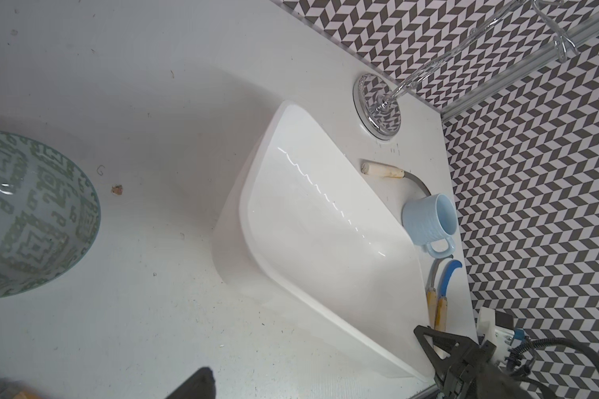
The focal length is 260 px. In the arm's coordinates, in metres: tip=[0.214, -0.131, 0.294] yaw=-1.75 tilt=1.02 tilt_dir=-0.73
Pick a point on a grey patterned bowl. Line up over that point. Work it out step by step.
Grey patterned bowl: pixel (16, 238)
Where the gripper would land: (168, 339)
Gap right in the image ~ -0.133 m
Gap up in the image ~ 0.082 m
Image right, in the arm's axes = (cos(yaw), sin(yaw)) = (cos(-1.75), sin(-1.75)) = (-0.178, -0.984)
Image up, in the arm's axes = (-sin(yaw), cos(yaw)) = (0.984, -0.178)
Move = gap right * image right + gap up * image up = -0.133 * (-0.178, -0.984) + 0.082 * (0.984, -0.178) = (0.104, 0.116) m
Goal = tip + move = (0.214, -0.131) + (0.104, 0.116) = (0.318, -0.015) m
Length of the move = sqrt(0.104**2 + 0.116**2) = 0.156 m
Lined up to begin with (within 0.02 m)? 0.156 >= 0.02, so no
